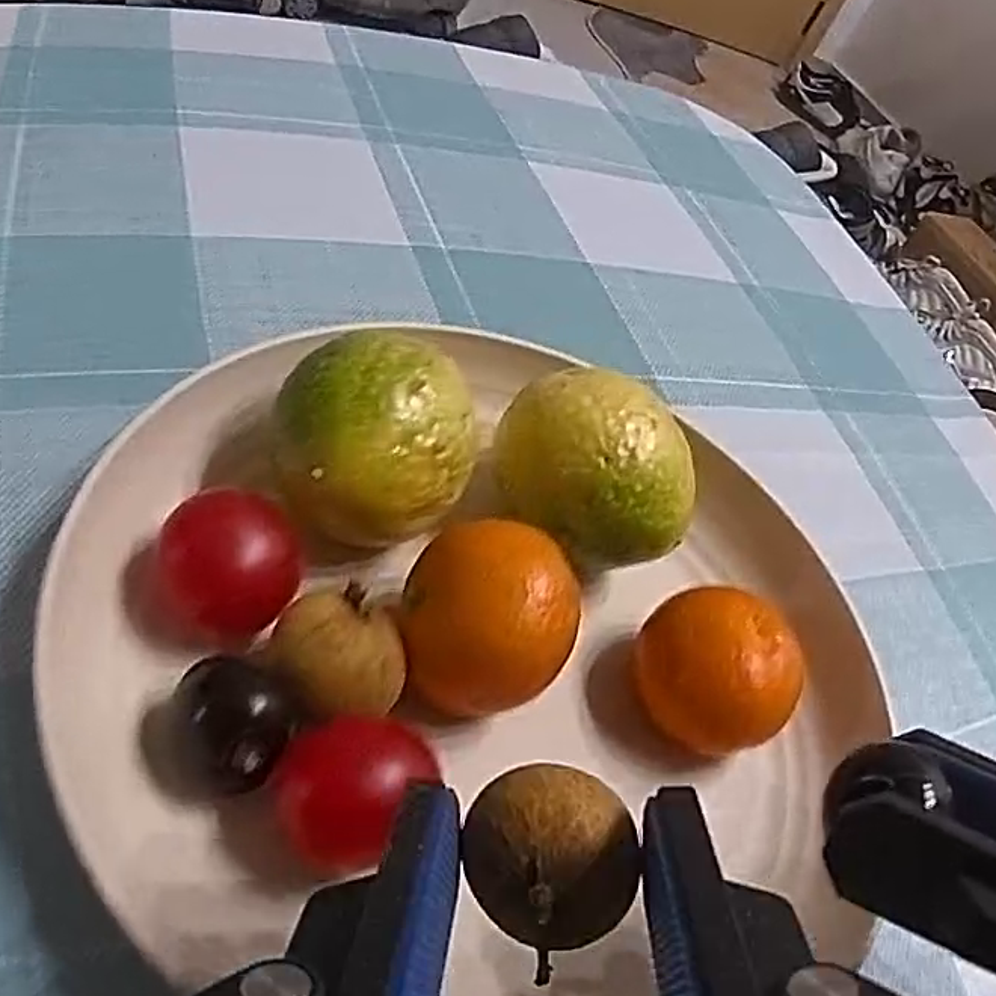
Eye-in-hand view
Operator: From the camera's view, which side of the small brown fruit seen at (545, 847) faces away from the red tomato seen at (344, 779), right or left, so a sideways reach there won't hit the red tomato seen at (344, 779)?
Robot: right
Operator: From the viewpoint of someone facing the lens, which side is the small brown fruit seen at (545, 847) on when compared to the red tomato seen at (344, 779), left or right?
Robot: left
